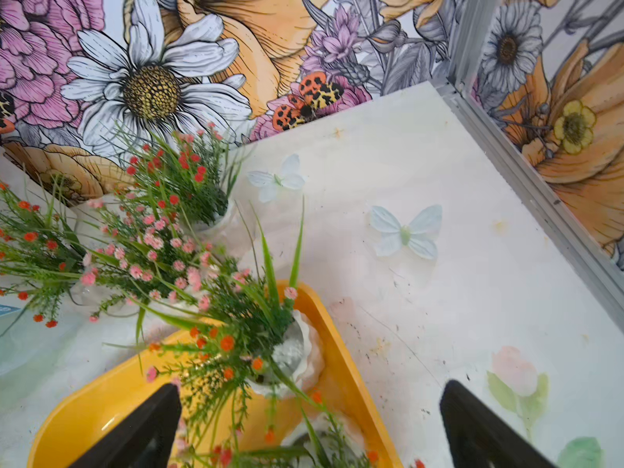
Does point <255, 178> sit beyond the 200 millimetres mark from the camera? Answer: Yes
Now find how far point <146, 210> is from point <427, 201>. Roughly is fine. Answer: Approximately 375 millimetres
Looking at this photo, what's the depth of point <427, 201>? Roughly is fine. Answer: Approximately 402 millimetres
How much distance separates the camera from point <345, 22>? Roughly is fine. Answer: Approximately 444 millimetres
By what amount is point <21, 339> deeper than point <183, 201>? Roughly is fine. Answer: Approximately 105 millimetres
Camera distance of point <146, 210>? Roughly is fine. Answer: Approximately 285 millimetres
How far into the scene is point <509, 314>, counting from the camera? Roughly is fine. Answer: Approximately 311 millimetres
